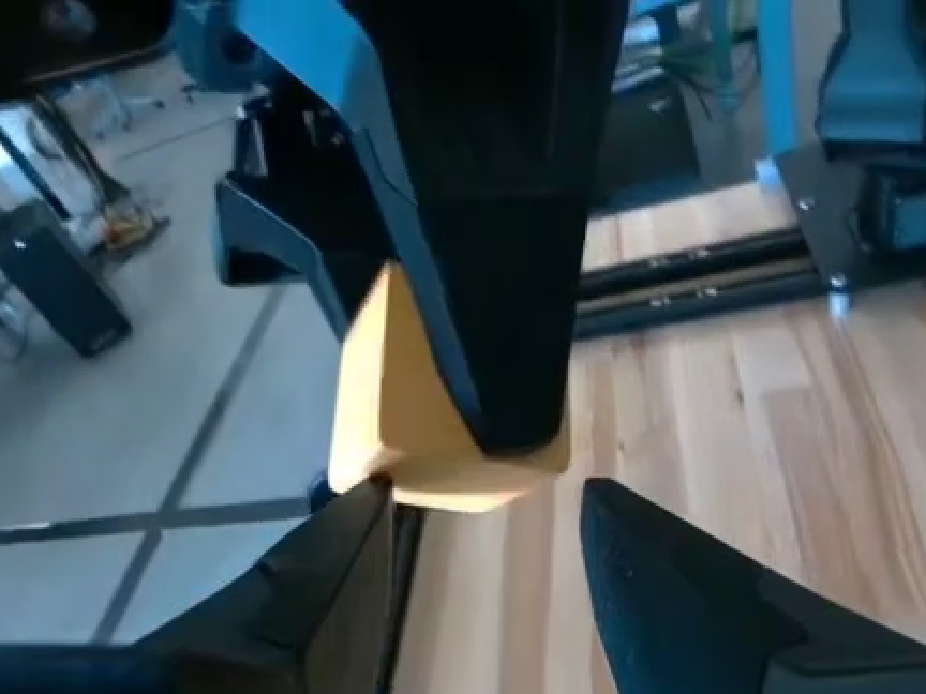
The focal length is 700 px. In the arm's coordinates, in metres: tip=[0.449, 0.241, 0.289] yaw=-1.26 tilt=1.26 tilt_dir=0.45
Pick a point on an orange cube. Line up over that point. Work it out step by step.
Orange cube: pixel (412, 418)
Going straight down, the gripper lands at: (499, 512)
Error right in the picture ≈ -0.003 m
Error up in the picture ≈ -0.001 m
Picture right, in the arm's axes = (cos(yaw), sin(yaw)) = (cos(-1.26), sin(-1.26)) = (0.306, -0.952)
Picture up, in the arm's axes = (-sin(yaw), cos(yaw)) = (0.952, 0.306)
Move = error right × picture right + error up × picture up = -0.003 × (0.306, -0.952) + (-0.001) × (0.952, 0.306) = (-0.002, 0.003) m
Target = tip + move = (0.449, 0.241) + (-0.002, 0.003) = (0.447, 0.244) m
Length of the move = √((-0.002)² + 0.003²) = 0.004 m
Already lined up (within 0.02 m)? 0.004 < 0.02, so yes
